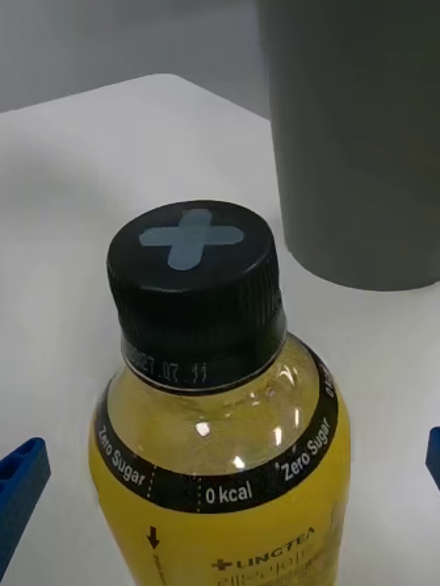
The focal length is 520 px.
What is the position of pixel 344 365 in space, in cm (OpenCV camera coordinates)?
(8.2, 4.8, 33.7)

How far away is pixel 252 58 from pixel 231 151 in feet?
4.88

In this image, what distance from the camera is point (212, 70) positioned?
6.030 ft

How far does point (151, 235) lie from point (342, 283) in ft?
1.08

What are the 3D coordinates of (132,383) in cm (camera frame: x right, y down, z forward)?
(-1.8, 1.8, 10.5)

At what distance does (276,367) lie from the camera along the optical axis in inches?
4.01

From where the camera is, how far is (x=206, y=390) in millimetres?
93

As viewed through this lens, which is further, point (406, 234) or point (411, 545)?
point (406, 234)

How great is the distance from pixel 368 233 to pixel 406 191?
41 millimetres

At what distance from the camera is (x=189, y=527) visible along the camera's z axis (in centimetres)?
9.8

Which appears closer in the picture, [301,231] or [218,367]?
[218,367]

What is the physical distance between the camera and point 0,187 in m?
0.58

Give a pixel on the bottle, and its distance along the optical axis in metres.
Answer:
(212, 452), 0.097 metres

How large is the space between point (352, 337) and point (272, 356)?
27.3cm

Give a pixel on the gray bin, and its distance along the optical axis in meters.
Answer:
[390,97], 0.286 meters

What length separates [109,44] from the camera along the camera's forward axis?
62.90 inches

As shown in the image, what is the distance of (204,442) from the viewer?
0.10 meters

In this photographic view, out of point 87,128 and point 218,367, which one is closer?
point 218,367

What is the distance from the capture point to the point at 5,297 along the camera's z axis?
42.3 cm
